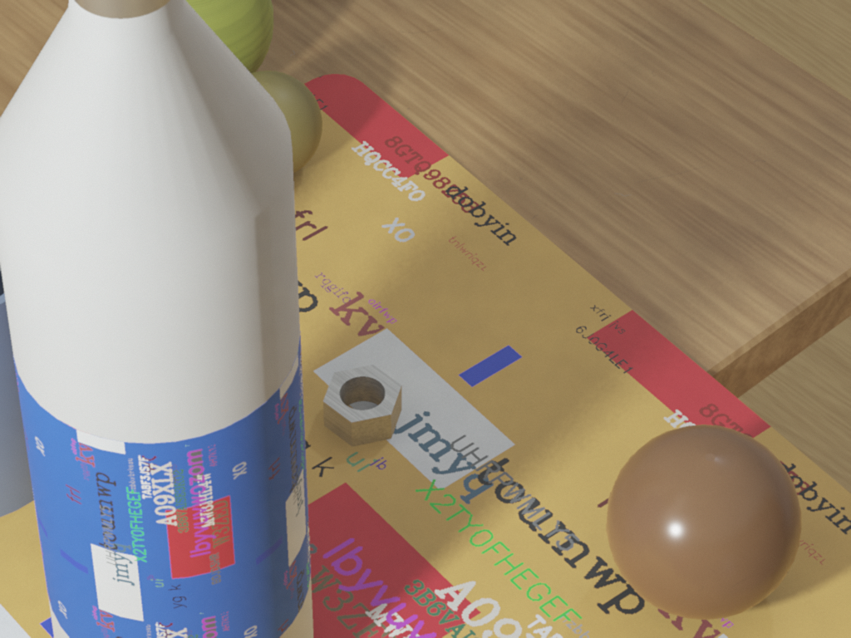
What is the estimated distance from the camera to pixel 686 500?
3.291ft

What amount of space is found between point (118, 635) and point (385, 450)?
0.166m

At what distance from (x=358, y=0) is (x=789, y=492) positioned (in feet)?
1.175

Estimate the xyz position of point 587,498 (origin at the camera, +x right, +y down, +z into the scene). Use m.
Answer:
(0.058, 0.065, 1.085)

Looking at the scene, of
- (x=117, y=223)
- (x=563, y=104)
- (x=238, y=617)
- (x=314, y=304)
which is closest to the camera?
(x=117, y=223)

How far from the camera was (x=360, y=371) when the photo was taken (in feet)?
3.641

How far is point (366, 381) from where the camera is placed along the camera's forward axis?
1110 millimetres

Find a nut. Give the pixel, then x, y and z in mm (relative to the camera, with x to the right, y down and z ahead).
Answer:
[358,390], at (-25, 27, 1114)

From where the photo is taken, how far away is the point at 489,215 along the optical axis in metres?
1.187

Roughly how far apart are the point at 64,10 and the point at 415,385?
0.263m

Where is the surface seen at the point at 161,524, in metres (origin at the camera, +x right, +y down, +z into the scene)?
(-0.081, 0.063, 0.924)

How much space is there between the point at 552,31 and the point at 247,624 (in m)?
0.383

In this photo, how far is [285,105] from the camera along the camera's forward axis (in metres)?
1.172

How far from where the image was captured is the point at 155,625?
3.150 feet

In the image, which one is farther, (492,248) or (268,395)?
(492,248)

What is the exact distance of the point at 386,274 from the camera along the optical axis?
45.83 inches

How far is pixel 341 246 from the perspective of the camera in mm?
1175

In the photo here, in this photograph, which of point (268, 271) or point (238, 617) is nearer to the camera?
point (268, 271)
